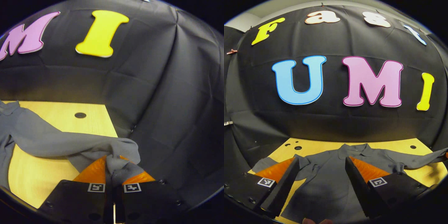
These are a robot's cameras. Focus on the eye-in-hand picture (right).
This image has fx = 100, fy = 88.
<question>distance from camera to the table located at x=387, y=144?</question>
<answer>The camera is 61.1 cm from the table located at x=387, y=144.</answer>
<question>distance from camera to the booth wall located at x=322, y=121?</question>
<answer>The camera is 59.3 cm from the booth wall located at x=322, y=121.</answer>
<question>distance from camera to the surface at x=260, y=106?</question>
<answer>The camera is 54.9 cm from the surface at x=260, y=106.</answer>
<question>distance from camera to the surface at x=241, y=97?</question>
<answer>The camera is 49.2 cm from the surface at x=241, y=97.</answer>
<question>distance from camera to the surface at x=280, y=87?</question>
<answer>The camera is 50.9 cm from the surface at x=280, y=87.</answer>
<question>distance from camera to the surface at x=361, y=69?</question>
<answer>The camera is 46.8 cm from the surface at x=361, y=69.</answer>
